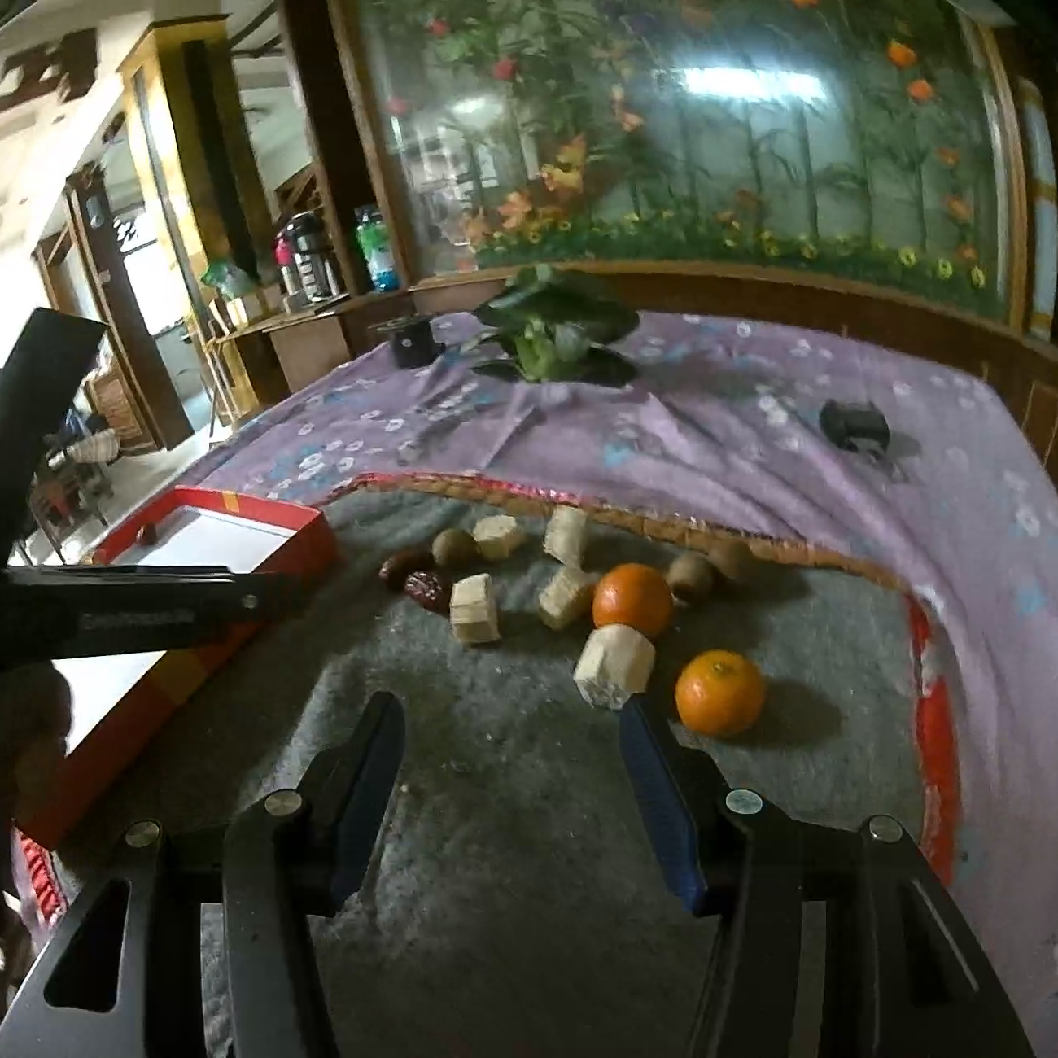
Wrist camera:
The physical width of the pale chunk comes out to 2.8cm.
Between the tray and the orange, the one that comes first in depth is the orange.
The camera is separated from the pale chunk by 17.9cm.
